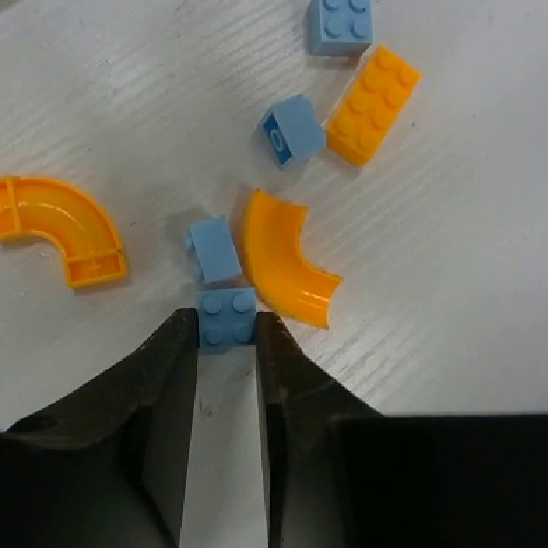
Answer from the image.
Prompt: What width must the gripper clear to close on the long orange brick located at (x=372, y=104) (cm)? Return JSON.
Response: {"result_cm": 1.6}

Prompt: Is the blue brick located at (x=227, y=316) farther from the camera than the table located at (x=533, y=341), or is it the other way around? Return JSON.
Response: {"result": "table"}

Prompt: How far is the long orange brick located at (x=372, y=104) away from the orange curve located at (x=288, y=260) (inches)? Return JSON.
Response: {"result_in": 2.1}

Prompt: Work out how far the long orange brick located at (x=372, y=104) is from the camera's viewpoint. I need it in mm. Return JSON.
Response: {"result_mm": 159}

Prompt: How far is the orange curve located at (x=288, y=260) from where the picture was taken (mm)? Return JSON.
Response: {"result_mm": 153}

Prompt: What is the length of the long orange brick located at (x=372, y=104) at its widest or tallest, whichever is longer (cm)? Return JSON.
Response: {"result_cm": 3.4}

